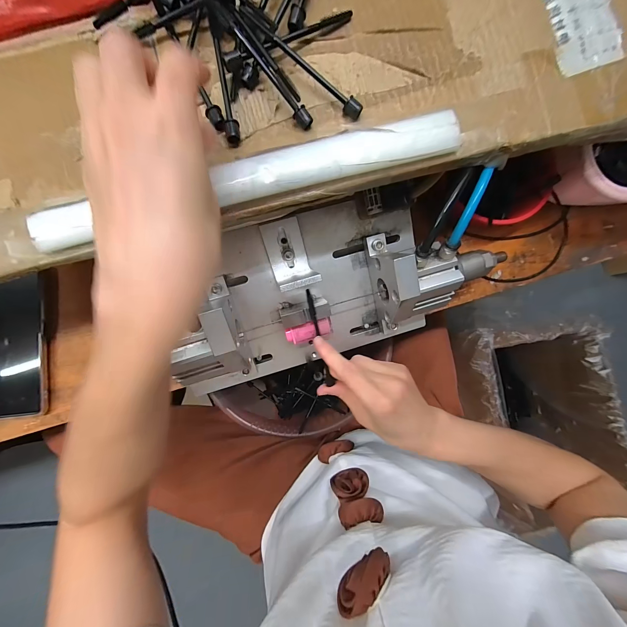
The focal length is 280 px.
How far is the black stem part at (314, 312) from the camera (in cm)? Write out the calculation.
Endpoints: (307, 289), (317, 336)
Real span ≈ 4.7 cm
Span in pixels = √((317 − 307)² + (336 − 289)²) = 48 px
Distance from the camera = focal length × real span / span in pixels = 280 × 4.7 / 48 = 27.4 cm
